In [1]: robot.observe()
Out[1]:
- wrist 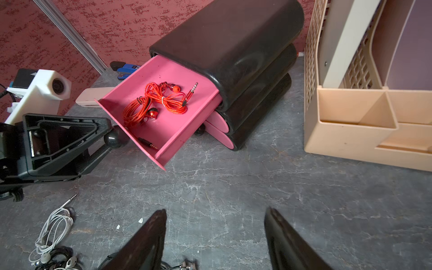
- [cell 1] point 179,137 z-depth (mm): 180
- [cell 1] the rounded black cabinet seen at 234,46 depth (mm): 200
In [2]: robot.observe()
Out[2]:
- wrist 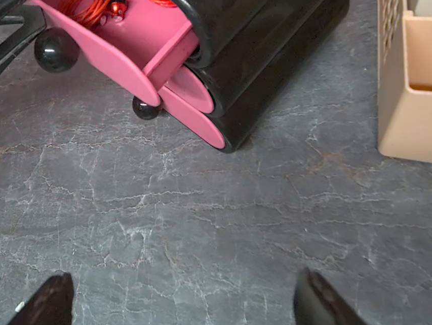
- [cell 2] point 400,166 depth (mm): 312
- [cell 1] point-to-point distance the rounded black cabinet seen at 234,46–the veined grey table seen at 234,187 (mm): 220
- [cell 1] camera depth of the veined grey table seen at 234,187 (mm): 286
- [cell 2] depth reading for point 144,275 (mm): 304
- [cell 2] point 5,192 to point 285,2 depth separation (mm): 101
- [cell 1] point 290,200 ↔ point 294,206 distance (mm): 10
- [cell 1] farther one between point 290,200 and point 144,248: point 290,200
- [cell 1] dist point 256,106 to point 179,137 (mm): 153
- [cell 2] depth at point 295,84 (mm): 362
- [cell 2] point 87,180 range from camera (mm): 349
